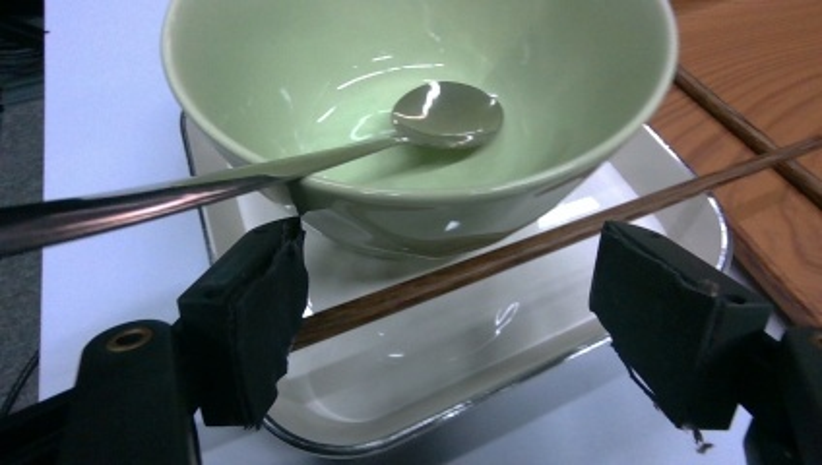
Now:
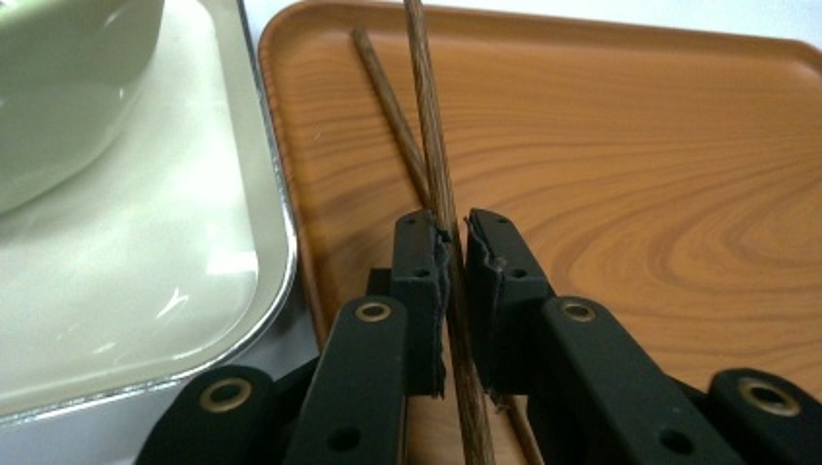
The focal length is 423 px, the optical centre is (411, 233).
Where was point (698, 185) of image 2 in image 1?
out of view
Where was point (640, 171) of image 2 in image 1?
out of view
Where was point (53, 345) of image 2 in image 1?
[569, 296]
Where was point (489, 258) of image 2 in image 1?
on the gripper
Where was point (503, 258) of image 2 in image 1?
on the gripper
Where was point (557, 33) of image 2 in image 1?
out of view
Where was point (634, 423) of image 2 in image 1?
on the gripper
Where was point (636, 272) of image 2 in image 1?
out of view
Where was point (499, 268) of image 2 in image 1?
on the gripper
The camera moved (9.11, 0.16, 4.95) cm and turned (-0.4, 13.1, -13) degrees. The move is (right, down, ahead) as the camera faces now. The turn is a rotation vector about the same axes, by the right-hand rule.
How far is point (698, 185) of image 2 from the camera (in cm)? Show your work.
Match in image 1: out of view, so can't triangulate
Depth by eye ~ 18.8 cm
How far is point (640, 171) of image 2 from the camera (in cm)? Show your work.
Match in image 1: out of view, so can't triangulate
Depth by eye ~ 18.0 cm
